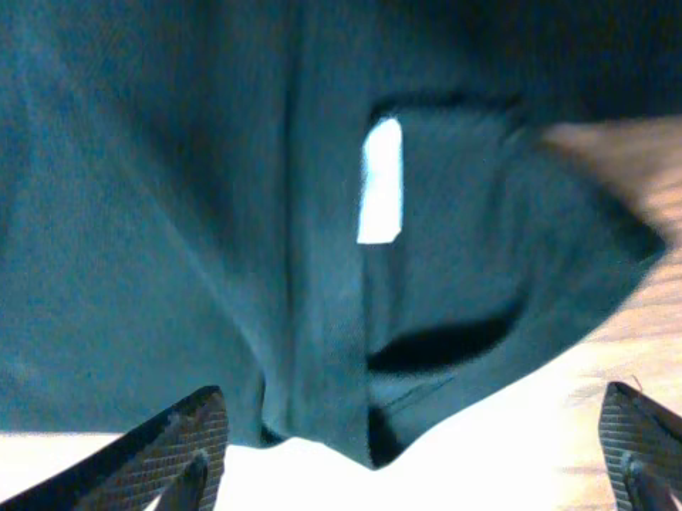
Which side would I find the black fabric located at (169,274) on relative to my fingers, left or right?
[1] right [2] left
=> 2
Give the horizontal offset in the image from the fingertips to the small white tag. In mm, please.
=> left: 9 millimetres
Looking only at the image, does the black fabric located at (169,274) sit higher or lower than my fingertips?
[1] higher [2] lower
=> 1
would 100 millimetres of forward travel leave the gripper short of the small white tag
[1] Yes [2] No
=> 2
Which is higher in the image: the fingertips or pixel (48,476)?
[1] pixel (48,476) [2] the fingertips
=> 2
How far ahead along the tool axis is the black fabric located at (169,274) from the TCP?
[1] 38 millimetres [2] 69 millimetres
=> 2
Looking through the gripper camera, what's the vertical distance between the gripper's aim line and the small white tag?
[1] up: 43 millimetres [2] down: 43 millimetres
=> 1
